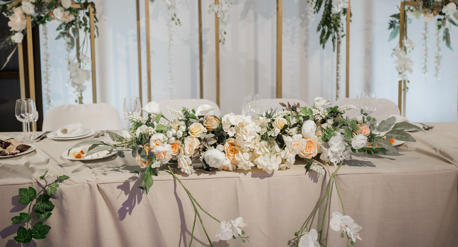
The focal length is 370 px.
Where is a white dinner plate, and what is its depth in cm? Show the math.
Position in the image: (83, 159)
Edge pixels: (61, 155), (116, 153)
Span in the image = √((116 − 61)² + (155 − 153)²) = 55 px
True span ≈ 21.6 cm
Depth = focal length × true span / span in the image = 370 × 21.6 / 55 = 145.3 cm
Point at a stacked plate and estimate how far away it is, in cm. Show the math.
Position in the image: (71, 136)
Edge pixels: (47, 137), (94, 132)
Span in the image = √((94 − 47)² + (137 − 132)²) = 47 px
True span ≈ 24.6 cm
Depth = focal length × true span / span in the image = 370 × 24.6 / 47 = 193.7 cm
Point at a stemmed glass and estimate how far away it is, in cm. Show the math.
Position in the image: (25, 115)
Edge pixels: (24, 98), (27, 142)
Span in the image = √((27 − 24)² + (142 − 98)²) = 44 px
True span ≈ 21.2 cm
Depth = focal length × true span / span in the image = 370 × 21.2 / 44 = 178.3 cm
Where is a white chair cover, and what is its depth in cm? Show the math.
Position in the image: (83, 117)
Edge pixels: (44, 117), (119, 117)
Span in the image = 119 − 44 = 75 px
True span ≈ 51.4 cm
Depth = focal length × true span / span in the image = 370 × 51.4 / 75 = 253.6 cm
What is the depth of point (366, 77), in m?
4.042
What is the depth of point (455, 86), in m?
3.892
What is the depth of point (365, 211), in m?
1.274
